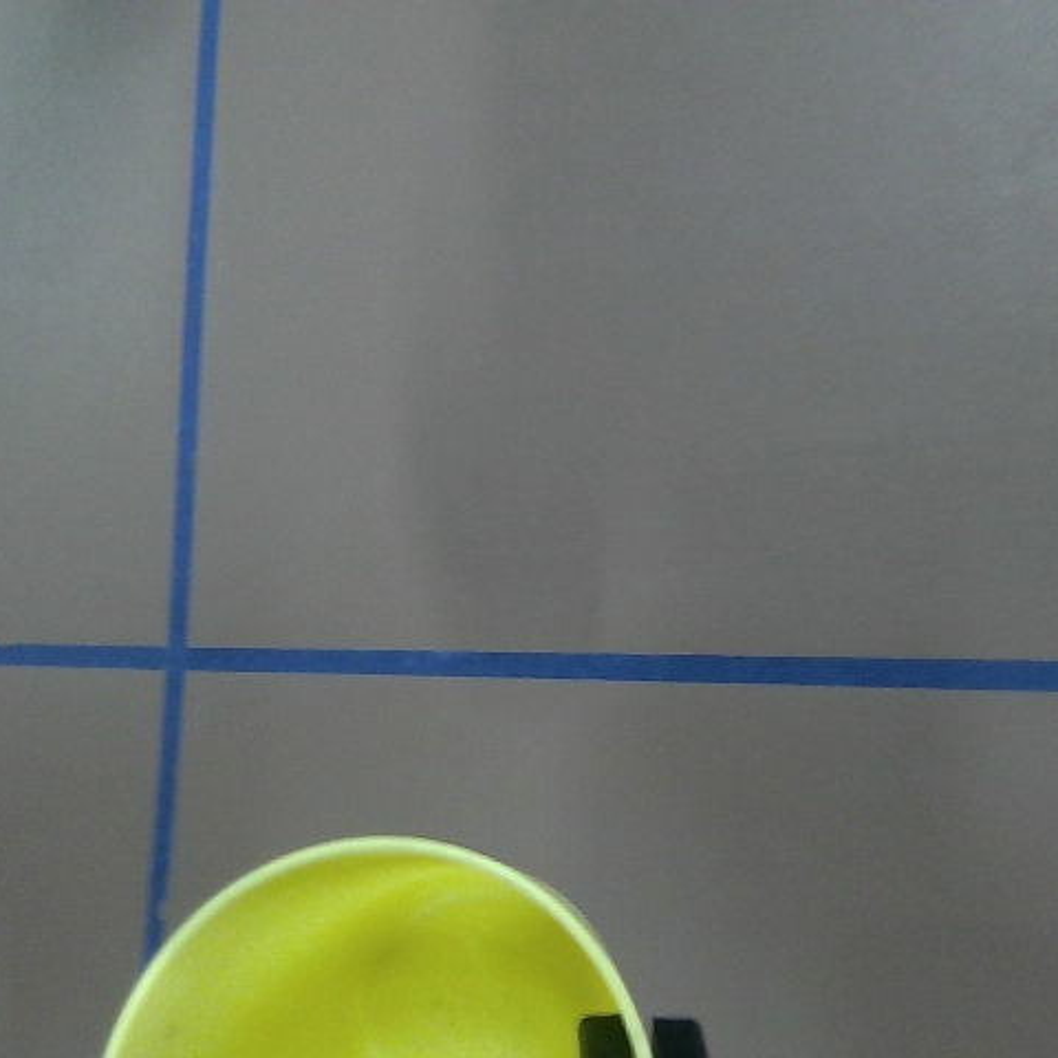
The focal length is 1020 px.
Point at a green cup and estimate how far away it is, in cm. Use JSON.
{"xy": [360, 946], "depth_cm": 21.0}
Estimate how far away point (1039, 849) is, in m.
0.335
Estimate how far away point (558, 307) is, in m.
0.402
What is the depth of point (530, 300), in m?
0.406
